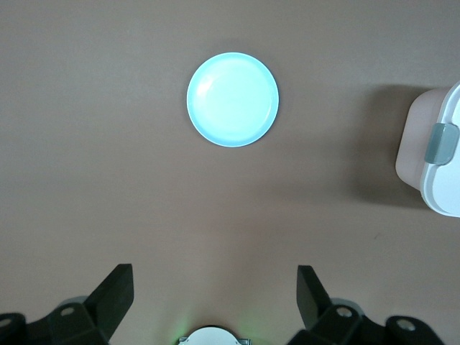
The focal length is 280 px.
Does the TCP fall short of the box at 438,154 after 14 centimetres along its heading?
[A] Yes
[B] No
[A]
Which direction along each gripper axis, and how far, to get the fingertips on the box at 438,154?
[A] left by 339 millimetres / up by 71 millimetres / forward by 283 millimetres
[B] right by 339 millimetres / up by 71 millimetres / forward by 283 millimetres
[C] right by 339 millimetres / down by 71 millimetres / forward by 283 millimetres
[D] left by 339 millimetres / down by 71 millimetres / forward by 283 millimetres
[B]
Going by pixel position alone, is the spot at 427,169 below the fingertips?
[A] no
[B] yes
[A]
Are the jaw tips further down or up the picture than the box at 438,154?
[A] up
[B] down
[B]
